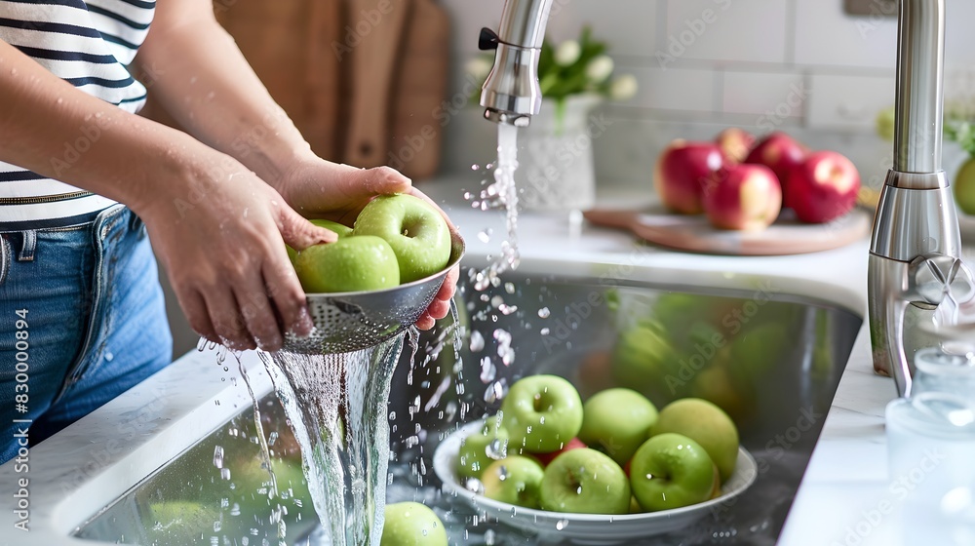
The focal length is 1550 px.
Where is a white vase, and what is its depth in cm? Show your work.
Pixel: (559, 156)
Edges: (547, 210), (571, 96)
Size in the image = √((571 - 547)² + (210 - 96)²) = 116 px
Actual size ≈ 14.1 cm
Depth = focal length · actual size / size in the image = 1550 · 14.1 / 116 = 188.4 cm
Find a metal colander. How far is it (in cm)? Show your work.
Pixel: (368, 312)
Edges: (282, 349), (463, 253)
Size in the image = √((463 - 282)² + (349 - 253)²) = 205 px
Actual size ≈ 14.1 cm
Depth = focal length · actual size / size in the image = 1550 · 14.1 / 205 = 106.6 cm
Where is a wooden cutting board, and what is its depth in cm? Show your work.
Pixel: (734, 240)
Edges: (586, 218), (865, 236)
Size in the image = √((865 - 586)² + (236 - 218)²) = 280 px
Actual size ≈ 30.4 cm
Depth = focal length · actual size / size in the image = 1550 · 30.4 / 280 = 168.3 cm
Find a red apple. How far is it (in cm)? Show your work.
Pixel: (823, 187)
Edges: (795, 210), (852, 163)
Size in the image = √((852 - 795)² + (210 - 163)²) = 74 px
Actual size ≈ 8.2 cm
Depth = focal length · actual size / size in the image = 1550 · 8.2 / 74 = 171.8 cm
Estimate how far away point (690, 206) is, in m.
1.772
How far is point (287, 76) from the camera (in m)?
2.055
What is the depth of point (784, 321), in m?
1.565
